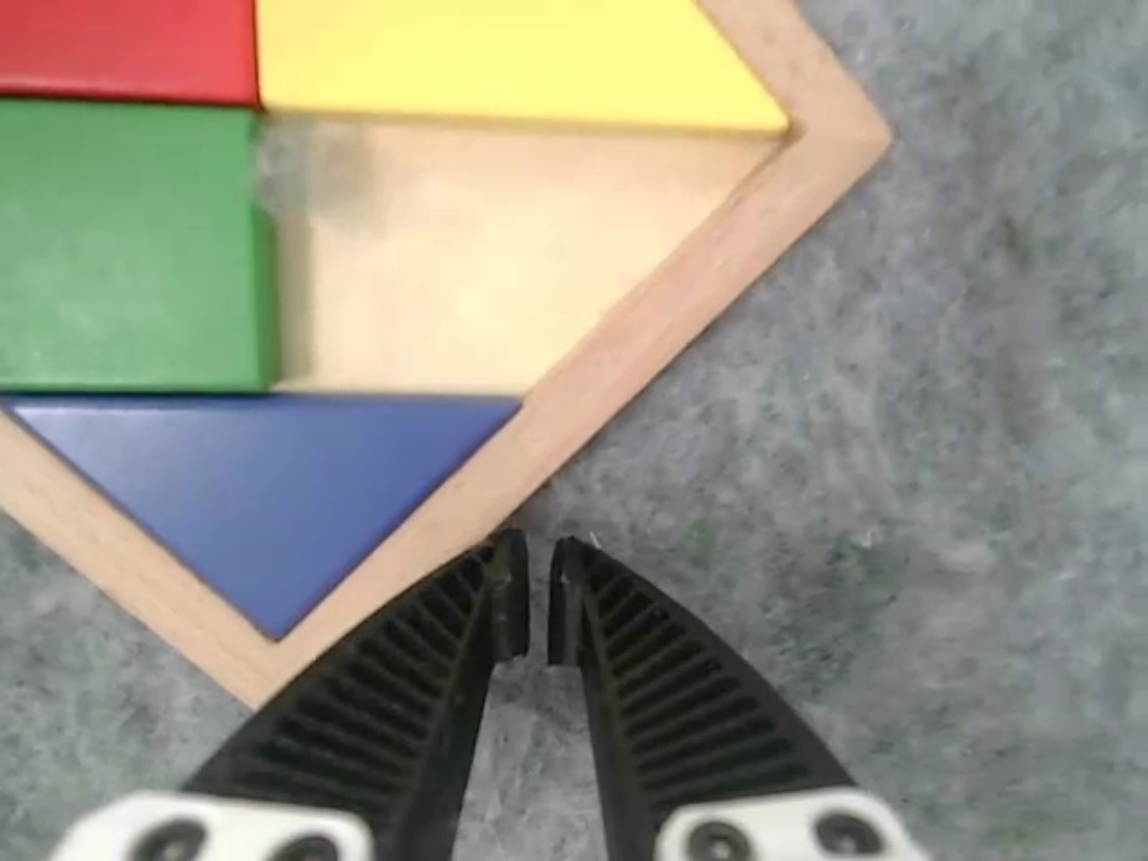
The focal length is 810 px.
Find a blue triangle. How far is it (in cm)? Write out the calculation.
Location: (269, 494)
Edges: (261, 397), (261, 630)
Size in pixels = 630 − 397 = 233 px
Physical size ≈ 3.3 cm
Depth = focal length × physical size / size in pixels = 810 × 3.3 / 233 = 11.5 cm
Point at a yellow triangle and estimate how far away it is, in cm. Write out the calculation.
Location: (535, 61)
Edges: (259, 47), (746, 67)
Size in pixels = √((746 − 259)² + (67 − 47)²) = 487 px
Physical size ≈ 6.4 cm
Depth = focal length × physical size / size in pixels = 810 × 6.4 / 487 = 10.6 cm
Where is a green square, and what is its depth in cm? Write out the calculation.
Location: (137, 241)
Edges: (139, 104), (139, 390)
Size in pixels = 390 − 104 = 286 px
Physical size ≈ 3.6 cm
Depth = focal length × physical size / size in pixels = 810 × 3.6 / 286 = 10.2 cm
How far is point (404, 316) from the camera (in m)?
0.115
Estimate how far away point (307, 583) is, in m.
0.114
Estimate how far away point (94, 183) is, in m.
0.103
